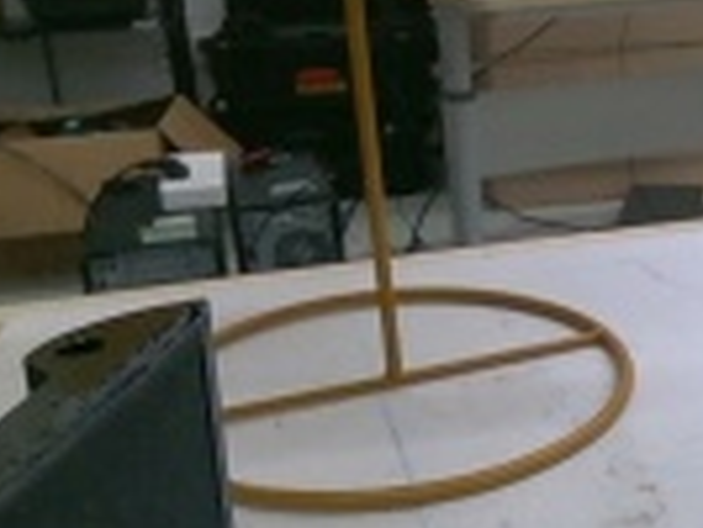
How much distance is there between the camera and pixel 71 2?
3.05 m

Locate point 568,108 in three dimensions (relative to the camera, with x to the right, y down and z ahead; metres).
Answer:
(0.371, -0.267, 1.941)

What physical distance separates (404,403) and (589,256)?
0.16 m

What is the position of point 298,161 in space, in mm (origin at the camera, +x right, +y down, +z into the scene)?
(-78, -175, 2042)

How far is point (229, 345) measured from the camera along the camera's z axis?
44.0 cm

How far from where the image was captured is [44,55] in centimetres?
322.1

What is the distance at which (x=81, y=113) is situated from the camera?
2890 millimetres

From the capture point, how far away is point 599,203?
242.2 centimetres

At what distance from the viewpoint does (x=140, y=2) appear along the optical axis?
3.10 metres

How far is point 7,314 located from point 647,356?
0.920 feet

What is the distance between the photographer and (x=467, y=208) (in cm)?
197.8

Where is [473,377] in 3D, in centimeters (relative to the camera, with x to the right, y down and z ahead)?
(4.2, 3.8, 38.9)

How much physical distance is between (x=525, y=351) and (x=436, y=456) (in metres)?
0.07

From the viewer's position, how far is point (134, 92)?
127.89 inches

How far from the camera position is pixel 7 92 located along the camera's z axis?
3.25m
